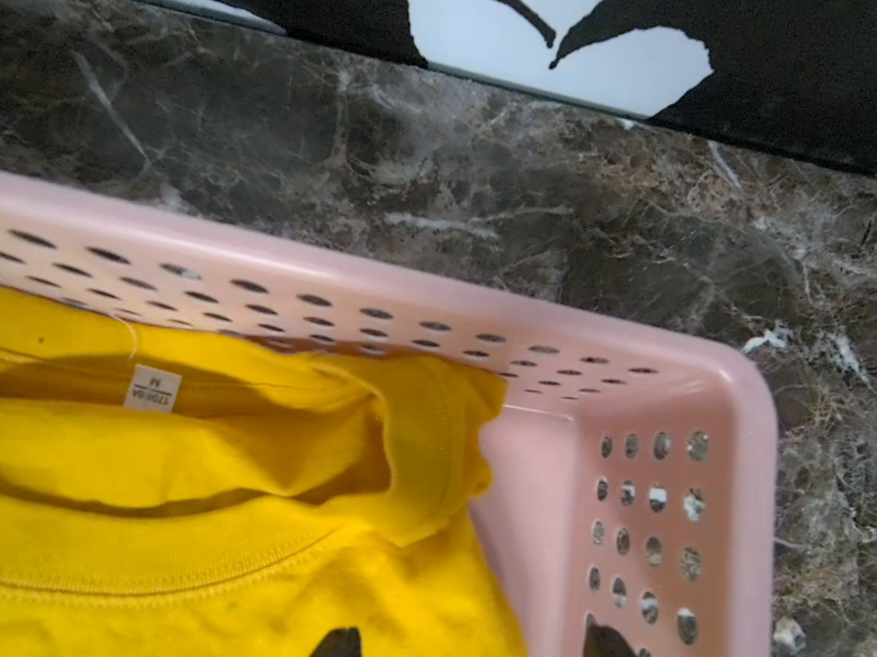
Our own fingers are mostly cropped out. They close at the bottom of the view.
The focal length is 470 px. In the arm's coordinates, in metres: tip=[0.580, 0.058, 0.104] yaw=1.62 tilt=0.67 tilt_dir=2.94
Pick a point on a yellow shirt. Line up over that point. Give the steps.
Yellow shirt: at (85, 573)
Where the gripper would land: (433, 580)
Gap right in the image ≈ -0.103 m
Gap up in the image ≈ 0.004 m
Image right, in the arm's axes = (cos(yaw), sin(yaw)) = (cos(1.62), sin(1.62)) = (-0.049, 0.999)
Image up, in the arm's axes = (-sin(yaw), cos(yaw)) = (-0.999, -0.049)
Move = gap right × image right + gap up × image up = -0.103 × (-0.049, 0.999) + 0.004 × (-0.999, -0.049) = (0.001, -0.103) m
Goal = tip + move = (0.580, 0.058) + (0.001, -0.103) = (0.581, -0.045) m
Distance to move = √(0.001² + (-0.103)²) = 0.103 m
Lined up before the move (within 0.02 m)? 0.103 ≥ 0.02, so no
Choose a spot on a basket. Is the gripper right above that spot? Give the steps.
Basket: at (623, 518)
Where the gripper would land: (433, 580)
Gap right in the image ≈ 0.060 m
Gap up in the image ≈ 0.019 m
Image right, in the arm's axes = (cos(yaw), sin(yaw)) = (cos(1.62), sin(1.62)) = (-0.049, 0.999)
Image up, in the arm's axes = (-sin(yaw), cos(yaw)) = (-0.999, -0.049)
Move = gap right × image right + gap up × image up = 0.060 × (-0.049, 0.999) + 0.019 × (-0.999, -0.049) = (-0.022, 0.059) m
Goal = tip + move = (0.580, 0.058) + (-0.022, 0.059) = (0.558, 0.117) m
Distance to move = √((-0.022)² + 0.059²) = 0.063 m
Lined up (within 0.02 m)? 0.063 ≥ 0.02, so no
